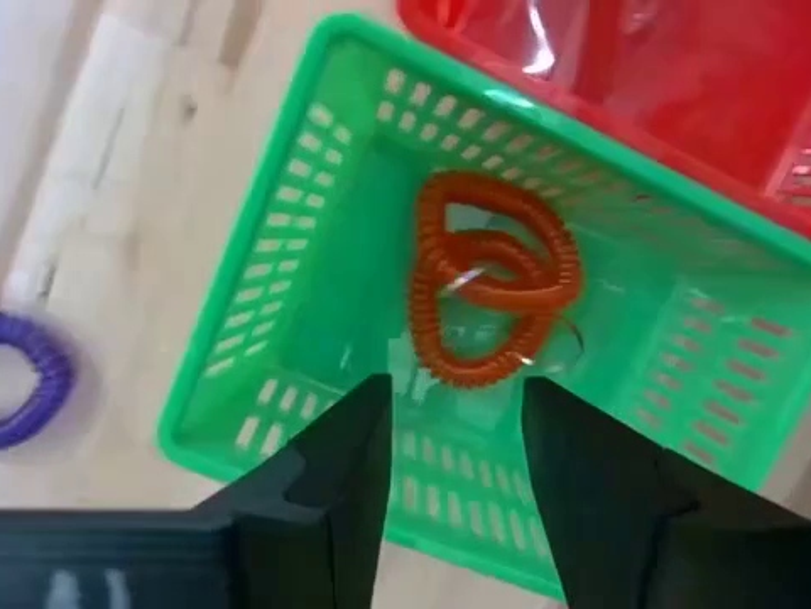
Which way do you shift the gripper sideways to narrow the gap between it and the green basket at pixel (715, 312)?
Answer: right
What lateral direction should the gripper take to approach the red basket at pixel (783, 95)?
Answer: right
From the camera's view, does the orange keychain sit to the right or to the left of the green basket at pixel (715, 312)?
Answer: left
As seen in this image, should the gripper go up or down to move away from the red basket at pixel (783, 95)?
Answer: down
